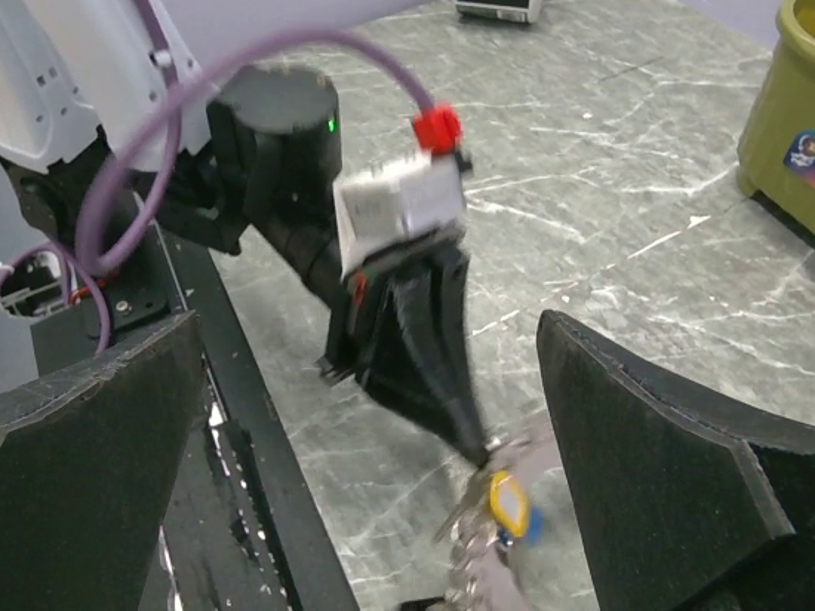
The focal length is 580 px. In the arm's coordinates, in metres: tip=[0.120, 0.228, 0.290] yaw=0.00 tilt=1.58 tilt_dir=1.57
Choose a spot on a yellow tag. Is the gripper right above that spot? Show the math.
Yellow tag: at (507, 496)
Spot straight below the gripper: (419, 575)
Offset right in the picture ~ 0.052 m
Offset up in the picture ~ 0.023 m
Picture right, in the arm's axes = (cos(yaw), sin(yaw)) = (cos(0.00), sin(0.00)) = (1.000, 0.000)
Picture up, in the arm's axes = (-sin(yaw), cos(yaw)) = (0.000, 1.000)
Move = offset right * picture right + offset up * picture up = 0.052 * (1.000, 0.000) + 0.023 * (0.000, 1.000) = (0.052, 0.023) m
New position = tip + move = (0.120, 0.228) + (0.052, 0.023) = (0.172, 0.251) m
Length of the move = sqrt(0.052**2 + 0.023**2) = 0.057 m
Lined up (within 0.02 m)? 0.057 >= 0.02, so no
